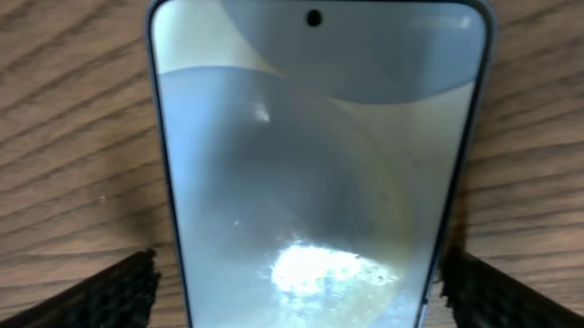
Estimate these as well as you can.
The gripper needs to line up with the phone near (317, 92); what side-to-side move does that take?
0.006 m right
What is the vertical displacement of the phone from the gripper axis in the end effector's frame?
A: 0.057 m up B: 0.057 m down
A
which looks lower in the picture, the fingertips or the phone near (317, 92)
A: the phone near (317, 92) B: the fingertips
B
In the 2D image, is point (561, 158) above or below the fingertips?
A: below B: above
B
